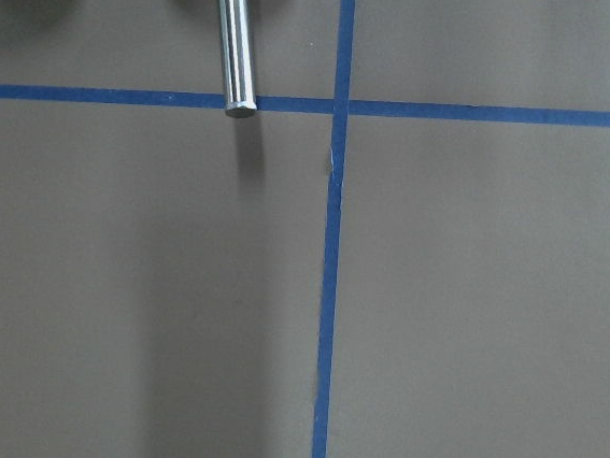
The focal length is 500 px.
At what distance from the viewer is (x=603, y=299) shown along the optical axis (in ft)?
1.090

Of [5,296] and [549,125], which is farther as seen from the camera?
[5,296]

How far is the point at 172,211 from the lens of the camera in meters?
0.347

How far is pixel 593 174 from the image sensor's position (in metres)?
0.331

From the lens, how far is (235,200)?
1.132 ft

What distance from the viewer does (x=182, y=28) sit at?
34.5 cm

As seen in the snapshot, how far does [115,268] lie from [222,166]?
0.104 meters

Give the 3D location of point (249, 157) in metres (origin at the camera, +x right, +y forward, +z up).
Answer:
(-0.039, 0.344, 0.049)

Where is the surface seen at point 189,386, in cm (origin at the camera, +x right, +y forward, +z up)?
(-8.1, 34.9, -11.0)

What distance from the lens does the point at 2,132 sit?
35.3 centimetres

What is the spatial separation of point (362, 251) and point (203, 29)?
0.188 m

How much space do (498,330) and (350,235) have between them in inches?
4.69

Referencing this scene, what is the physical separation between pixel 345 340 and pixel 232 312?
0.081m

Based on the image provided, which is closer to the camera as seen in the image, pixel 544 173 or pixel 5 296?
pixel 544 173

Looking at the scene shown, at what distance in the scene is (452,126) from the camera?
1.102 ft

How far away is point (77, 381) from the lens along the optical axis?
0.353 m

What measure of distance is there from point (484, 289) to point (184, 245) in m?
0.208

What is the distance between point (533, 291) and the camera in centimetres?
33.5

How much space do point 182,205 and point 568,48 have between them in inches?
11.11

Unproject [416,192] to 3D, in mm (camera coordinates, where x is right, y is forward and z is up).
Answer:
(76, 338, 25)
